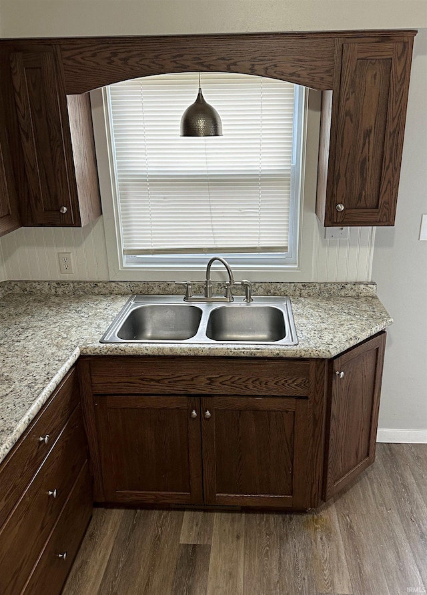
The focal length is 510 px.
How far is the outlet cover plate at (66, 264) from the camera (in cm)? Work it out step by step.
Edge pixels: (64, 252), (67, 274)
Real span ~ 11.6 cm
Apparent span = sqrt((67 - 64)**2 + (274 - 252)**2) = 22 px
Depth = focal length * real span / apparent span = 510 * 11.6 / 22 = 268.9 cm
